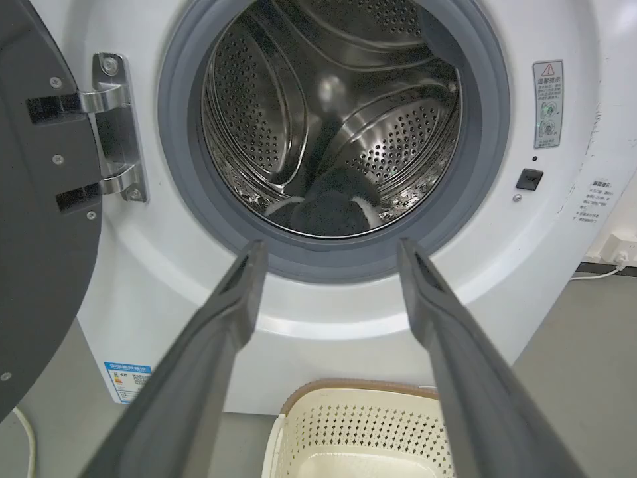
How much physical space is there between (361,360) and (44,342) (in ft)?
1.159

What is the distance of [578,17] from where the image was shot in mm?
235

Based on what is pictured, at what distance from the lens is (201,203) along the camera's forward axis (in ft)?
1.154

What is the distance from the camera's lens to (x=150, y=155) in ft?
1.076

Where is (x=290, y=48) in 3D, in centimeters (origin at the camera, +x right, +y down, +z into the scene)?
(-5.3, -35.7, 60.0)

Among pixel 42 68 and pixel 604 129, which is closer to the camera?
pixel 42 68

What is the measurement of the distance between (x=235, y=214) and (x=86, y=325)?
247mm

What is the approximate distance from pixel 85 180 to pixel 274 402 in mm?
411

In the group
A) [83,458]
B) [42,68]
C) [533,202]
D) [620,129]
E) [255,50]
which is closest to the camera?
[42,68]

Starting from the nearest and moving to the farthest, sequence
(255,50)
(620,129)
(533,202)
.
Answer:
1. (620,129)
2. (533,202)
3. (255,50)

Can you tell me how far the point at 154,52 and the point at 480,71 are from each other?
281 millimetres

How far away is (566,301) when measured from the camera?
2.942ft

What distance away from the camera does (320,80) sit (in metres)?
0.629

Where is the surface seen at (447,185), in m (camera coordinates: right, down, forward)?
(0.148, -0.061, 0.364)

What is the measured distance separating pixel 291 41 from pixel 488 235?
496mm

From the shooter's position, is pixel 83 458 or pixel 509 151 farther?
pixel 83 458

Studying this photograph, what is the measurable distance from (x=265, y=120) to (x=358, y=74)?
0.689 feet

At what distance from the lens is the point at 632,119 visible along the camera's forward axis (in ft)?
0.870

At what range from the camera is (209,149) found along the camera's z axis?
40.7 cm

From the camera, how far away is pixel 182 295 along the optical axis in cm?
40.2

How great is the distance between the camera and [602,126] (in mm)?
270

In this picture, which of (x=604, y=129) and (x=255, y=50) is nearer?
(x=604, y=129)

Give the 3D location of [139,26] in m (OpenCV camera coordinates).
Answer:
(-0.149, -0.177, 0.267)
